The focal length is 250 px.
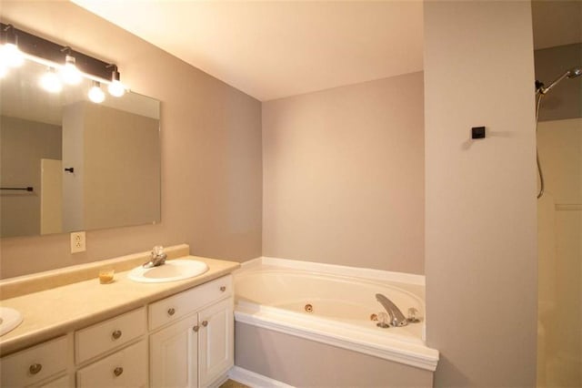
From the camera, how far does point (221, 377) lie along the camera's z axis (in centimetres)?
176

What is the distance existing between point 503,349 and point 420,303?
73cm

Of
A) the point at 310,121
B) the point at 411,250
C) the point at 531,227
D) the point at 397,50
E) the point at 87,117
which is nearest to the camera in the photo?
the point at 531,227

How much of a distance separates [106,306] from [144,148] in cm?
114

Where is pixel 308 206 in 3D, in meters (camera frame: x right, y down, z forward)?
(0.20, 0.14, 2.82)

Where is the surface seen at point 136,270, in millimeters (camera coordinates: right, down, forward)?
(-952, 469, 1570)

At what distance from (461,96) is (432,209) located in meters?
0.60

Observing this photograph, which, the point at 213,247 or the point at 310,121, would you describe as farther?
the point at 310,121

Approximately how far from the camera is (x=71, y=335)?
38.4 inches

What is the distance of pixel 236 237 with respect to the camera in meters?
2.66

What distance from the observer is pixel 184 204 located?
2096 mm

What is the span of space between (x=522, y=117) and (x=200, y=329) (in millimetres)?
2038

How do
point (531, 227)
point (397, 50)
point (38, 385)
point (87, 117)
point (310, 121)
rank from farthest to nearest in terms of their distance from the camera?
point (310, 121) → point (397, 50) → point (87, 117) → point (531, 227) → point (38, 385)

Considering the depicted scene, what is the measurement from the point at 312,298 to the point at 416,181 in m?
1.51

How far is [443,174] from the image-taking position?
1.34 metres

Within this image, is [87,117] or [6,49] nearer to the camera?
[6,49]

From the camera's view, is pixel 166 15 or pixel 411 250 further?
pixel 411 250

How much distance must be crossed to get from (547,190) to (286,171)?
2.23 metres

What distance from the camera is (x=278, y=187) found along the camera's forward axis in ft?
9.80

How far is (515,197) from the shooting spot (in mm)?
1221

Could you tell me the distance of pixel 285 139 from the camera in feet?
9.66

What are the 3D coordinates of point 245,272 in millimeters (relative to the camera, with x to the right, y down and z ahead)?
(-466, 814, 2633)

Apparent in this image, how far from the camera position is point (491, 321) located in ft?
4.13
